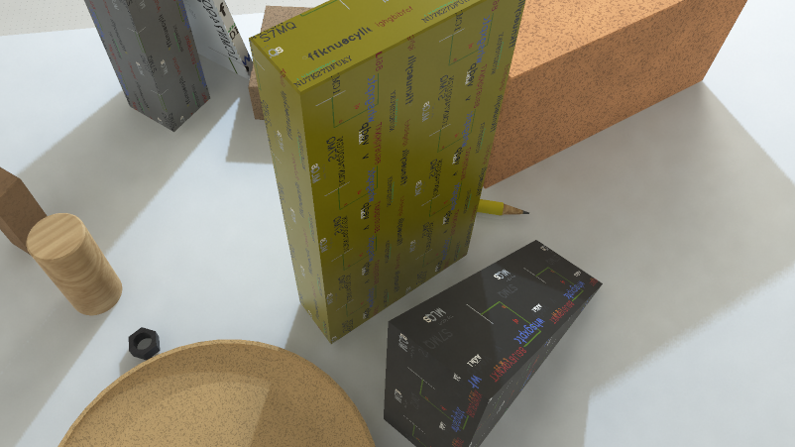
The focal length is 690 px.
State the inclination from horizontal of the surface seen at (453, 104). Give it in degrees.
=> 90 degrees
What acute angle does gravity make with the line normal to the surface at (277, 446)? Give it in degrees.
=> 0 degrees
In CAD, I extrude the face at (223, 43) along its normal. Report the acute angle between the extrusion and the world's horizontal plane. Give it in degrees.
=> 12 degrees
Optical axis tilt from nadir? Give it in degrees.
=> 33 degrees
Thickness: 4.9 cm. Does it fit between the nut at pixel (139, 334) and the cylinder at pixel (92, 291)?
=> Nope
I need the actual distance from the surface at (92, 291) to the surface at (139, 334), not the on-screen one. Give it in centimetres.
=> 3.7 cm
